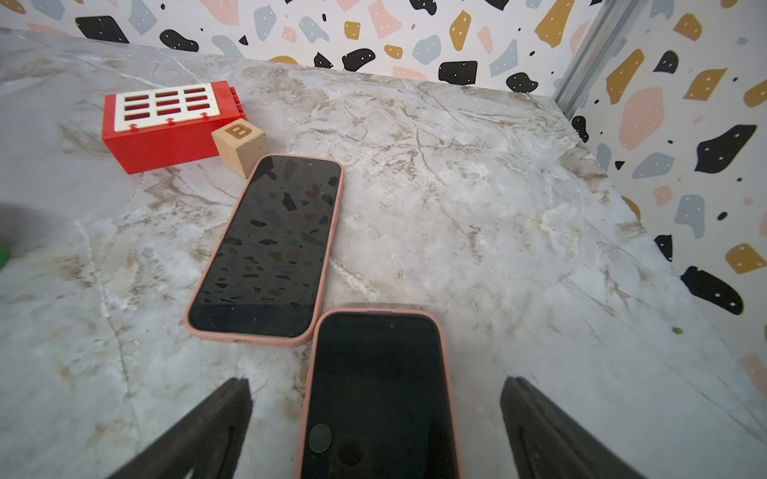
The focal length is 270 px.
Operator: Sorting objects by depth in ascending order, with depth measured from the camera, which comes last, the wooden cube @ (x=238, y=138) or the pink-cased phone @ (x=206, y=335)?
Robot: The wooden cube.
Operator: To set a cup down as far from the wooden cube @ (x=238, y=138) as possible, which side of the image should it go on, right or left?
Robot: Right.
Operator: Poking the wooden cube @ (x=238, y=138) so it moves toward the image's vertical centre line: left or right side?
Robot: Left.
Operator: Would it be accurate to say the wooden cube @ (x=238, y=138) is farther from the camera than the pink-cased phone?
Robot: Yes.
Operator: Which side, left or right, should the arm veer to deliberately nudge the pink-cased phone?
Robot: Left.
